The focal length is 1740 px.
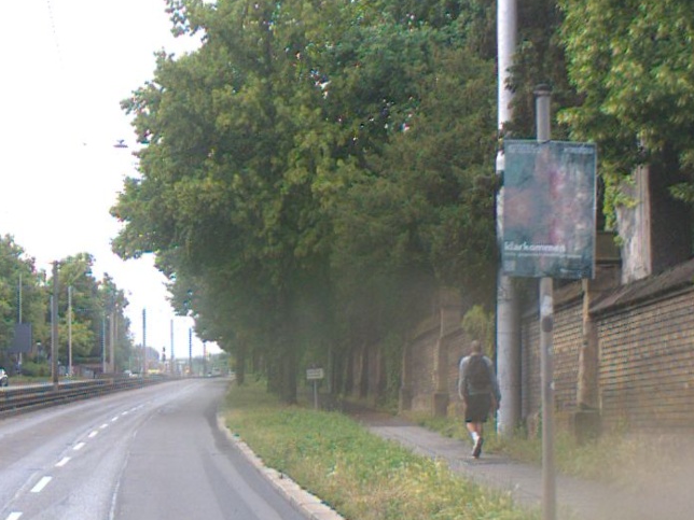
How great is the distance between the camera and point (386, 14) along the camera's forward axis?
5938 centimetres

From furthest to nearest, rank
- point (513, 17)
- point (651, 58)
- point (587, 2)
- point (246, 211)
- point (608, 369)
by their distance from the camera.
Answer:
point (246, 211) > point (513, 17) > point (608, 369) > point (587, 2) > point (651, 58)

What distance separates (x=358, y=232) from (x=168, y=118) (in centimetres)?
939

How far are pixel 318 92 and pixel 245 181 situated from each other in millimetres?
9070

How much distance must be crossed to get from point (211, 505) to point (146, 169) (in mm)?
41362

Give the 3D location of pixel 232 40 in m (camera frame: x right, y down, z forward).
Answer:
(-3.82, -6.94, 57.91)

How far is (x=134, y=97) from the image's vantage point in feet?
189

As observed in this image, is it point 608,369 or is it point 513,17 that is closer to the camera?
point 608,369

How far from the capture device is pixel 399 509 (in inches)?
682

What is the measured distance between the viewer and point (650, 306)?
21.5 metres

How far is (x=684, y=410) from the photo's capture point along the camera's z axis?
1994 cm

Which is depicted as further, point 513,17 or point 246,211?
point 246,211

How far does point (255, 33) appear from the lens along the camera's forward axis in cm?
5714

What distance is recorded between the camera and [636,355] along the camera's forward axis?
22.4 metres

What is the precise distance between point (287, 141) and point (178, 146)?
3534mm

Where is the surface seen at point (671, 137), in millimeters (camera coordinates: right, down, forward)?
(3582, -1282, 19770)

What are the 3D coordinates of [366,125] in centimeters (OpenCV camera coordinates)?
(60, -417, 5714)

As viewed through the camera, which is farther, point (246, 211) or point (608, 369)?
point (246, 211)

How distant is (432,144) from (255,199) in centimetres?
872

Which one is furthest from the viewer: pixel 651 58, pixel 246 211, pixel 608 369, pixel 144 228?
pixel 144 228

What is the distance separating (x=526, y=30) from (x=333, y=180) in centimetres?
2241

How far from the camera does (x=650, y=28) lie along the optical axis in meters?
20.5

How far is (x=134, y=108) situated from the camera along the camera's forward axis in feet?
188
